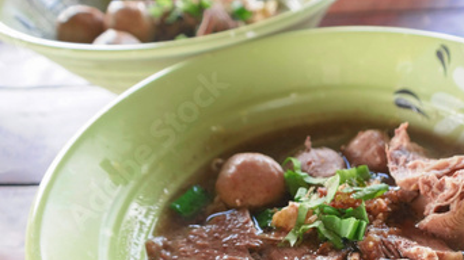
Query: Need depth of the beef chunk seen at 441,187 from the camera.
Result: 10.9 inches
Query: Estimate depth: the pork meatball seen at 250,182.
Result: 11.2 inches
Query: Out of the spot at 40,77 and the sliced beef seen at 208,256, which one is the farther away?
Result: the spot at 40,77
